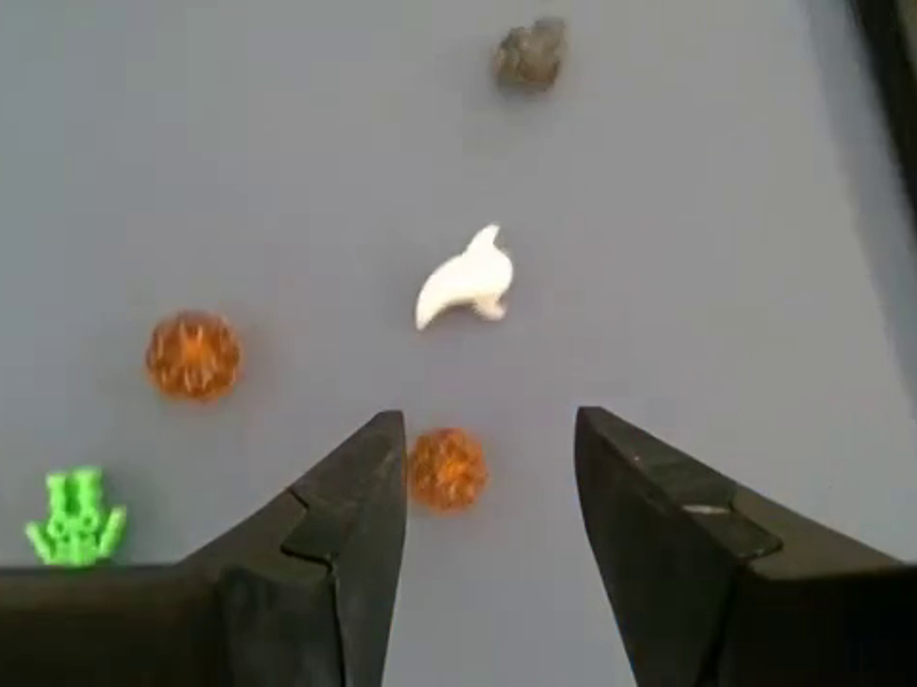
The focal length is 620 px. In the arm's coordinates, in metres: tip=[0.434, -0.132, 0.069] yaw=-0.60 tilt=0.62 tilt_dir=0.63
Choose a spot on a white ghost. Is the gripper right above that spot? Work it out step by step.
White ghost: at (465, 285)
Where the gripper would land: (402, 462)
Gap right in the image ≈ 0.015 m
Gap up in the image ≈ 0.050 m
Image right, in the arm's axes = (cos(yaw), sin(yaw)) = (cos(-0.60), sin(-0.60)) = (0.825, -0.565)
Image up, in the arm's axes = (-sin(yaw), cos(yaw)) = (0.565, 0.825)
Move = gap right × image right + gap up × image up = 0.015 × (0.825, -0.565) + 0.050 × (0.565, 0.825) = (0.041, 0.033) m
Goal = tip + move = (0.434, -0.132) + (0.041, 0.033) = (0.475, -0.099) m
Length of the move = √(0.041² + 0.033²) = 0.053 m
Lined up (within 0.02 m)? 0.053 ≥ 0.02, so no
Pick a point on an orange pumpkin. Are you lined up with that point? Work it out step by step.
Orange pumpkin: at (446, 468)
Where the gripper would land: (402, 462)
Gap right in the image ≈ 0.010 m
Gap up in the image ≈ -0.002 m
Image right, in the arm's axes = (cos(yaw), sin(yaw)) = (cos(-0.60), sin(-0.60)) = (0.825, -0.565)
Image up, in the arm's axes = (-sin(yaw), cos(yaw)) = (0.565, 0.825)
Move = gap right × image right + gap up × image up = 0.010 × (0.825, -0.565) + (-0.002) × (0.565, 0.825) = (0.007, -0.007) m
Goal = tip + move = (0.434, -0.132) + (0.007, -0.007) = (0.441, -0.139) m
Length of the move = √(0.007² + (-0.007)²) = 0.010 m
Lined up (within 0.02 m)? 0.010 < 0.02, so yes
